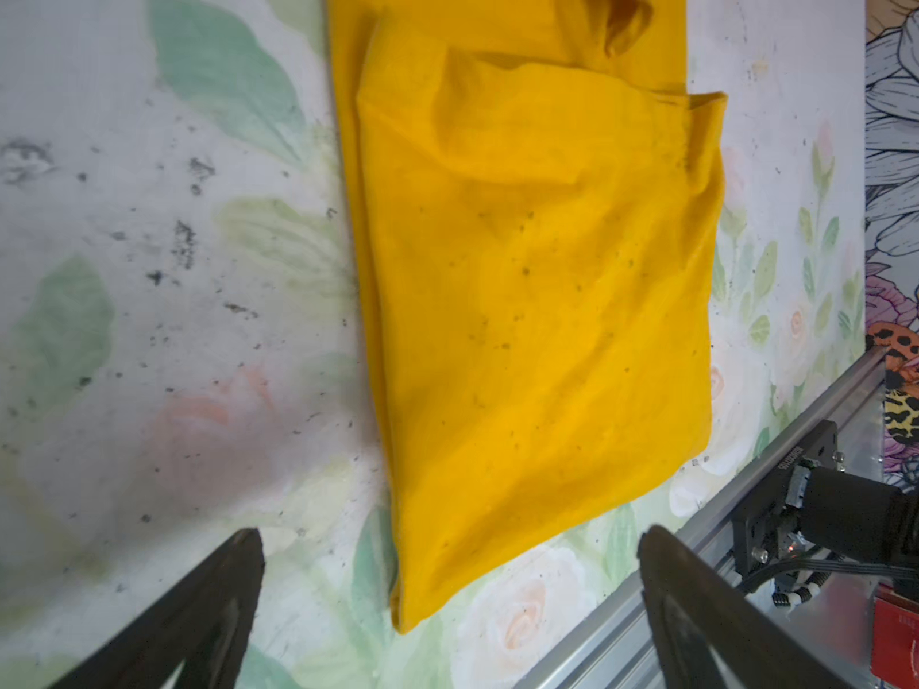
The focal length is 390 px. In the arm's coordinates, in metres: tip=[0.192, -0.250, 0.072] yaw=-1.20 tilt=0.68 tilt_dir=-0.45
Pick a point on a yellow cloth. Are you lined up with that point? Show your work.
Yellow cloth: at (530, 144)
Going straight down, the gripper lands at: (367, 473)
Error right in the picture ≈ 0.059 m
Error up in the picture ≈ 0.119 m
Picture right, in the arm's axes = (cos(yaw), sin(yaw)) = (cos(-1.20), sin(-1.20)) = (0.362, -0.932)
Picture up, in the arm's axes = (-sin(yaw), cos(yaw)) = (0.932, 0.362)
Move = error right × picture right + error up × picture up = 0.059 × (0.362, -0.932) + 0.119 × (0.932, 0.362) = (0.132, -0.012) m
Target = tip + move = (0.192, -0.250) + (0.132, -0.012) = (0.324, -0.262) m
Length of the move = √(0.132² + (-0.012)²) = 0.133 m
Lined up (within 0.02 m)? 0.133 ≥ 0.02, so no
